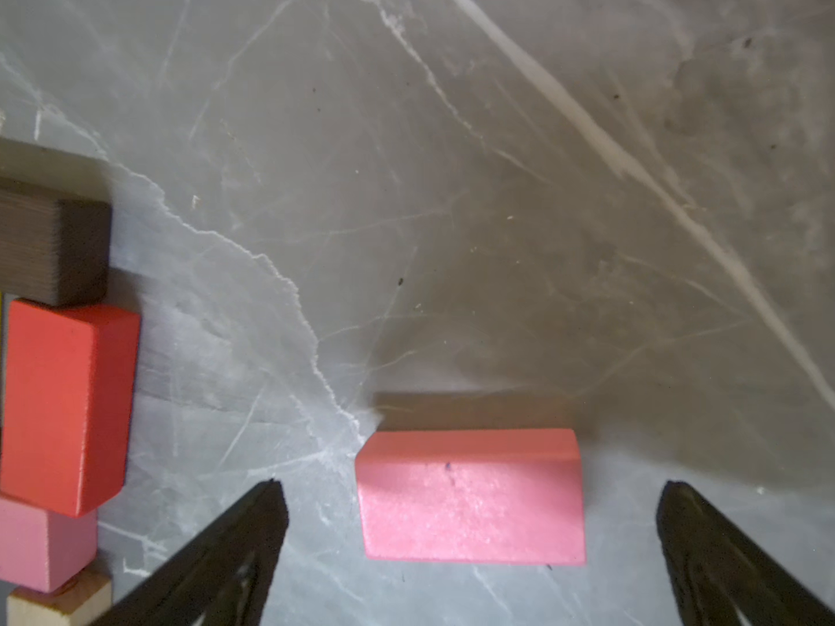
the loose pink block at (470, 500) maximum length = 60 millimeters
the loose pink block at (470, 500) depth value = 103 millimeters
